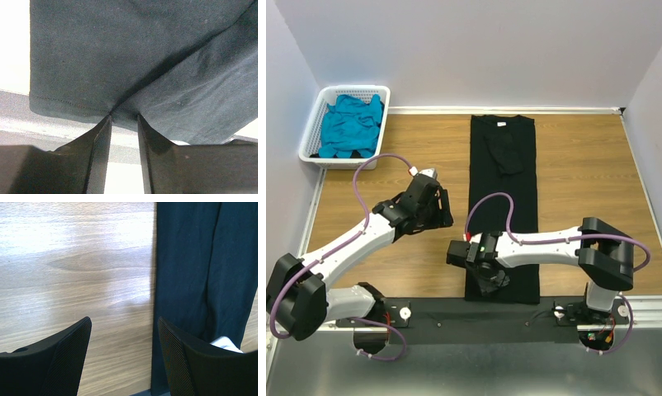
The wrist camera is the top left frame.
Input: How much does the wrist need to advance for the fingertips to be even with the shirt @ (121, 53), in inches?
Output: Around 0.5in.
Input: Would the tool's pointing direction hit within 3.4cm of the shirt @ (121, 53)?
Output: No.
